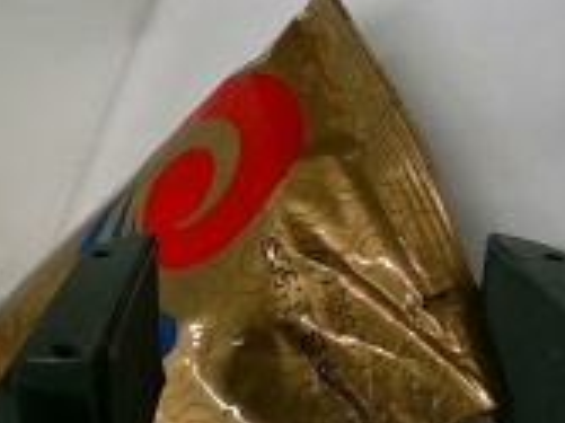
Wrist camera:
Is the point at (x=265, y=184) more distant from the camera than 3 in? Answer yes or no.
yes
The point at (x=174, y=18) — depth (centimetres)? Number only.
21.9
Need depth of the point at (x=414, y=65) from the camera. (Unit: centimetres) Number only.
15.2
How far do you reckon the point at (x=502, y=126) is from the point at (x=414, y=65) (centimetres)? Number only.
2.7
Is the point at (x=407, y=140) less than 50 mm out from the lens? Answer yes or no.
no
